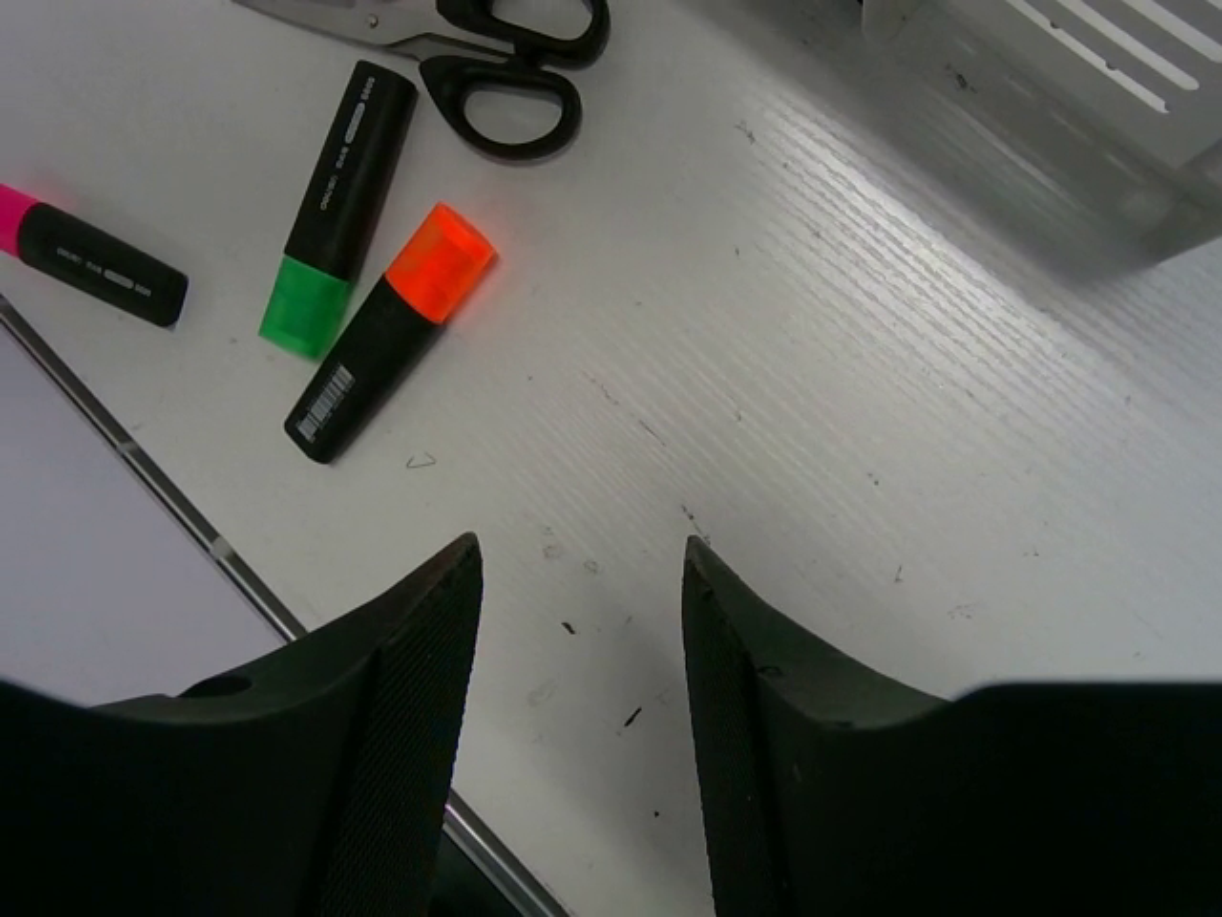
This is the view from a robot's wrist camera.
[request] Need the green highlighter at [337, 218]'s length.
[A] 10.4 centimeters [B] 1.8 centimeters [C] 5.8 centimeters [D] 3.2 centimeters
[reply] [A]
[request] What would you say the width of the orange highlighter at [447, 256] is?
[A] 4.6 centimeters [B] 14.9 centimeters [C] 8.3 centimeters [D] 2.6 centimeters
[reply] [D]
[request] Estimate the green highlighter at [337, 218]'s real width, not how big it looks in the image.
[A] 2.6 centimeters [B] 1.3 centimeters [C] 0.6 centimeters [D] 0.3 centimeters
[reply] [A]
[request] which of the white organizer and the green highlighter at [337, 218] does the camera see from farther away
[A] the white organizer [B] the green highlighter
[reply] [B]
[request] closer to camera: the pink-capped highlighter at [58, 243] or the scissors?
[A] the scissors [B] the pink-capped highlighter
[reply] [A]
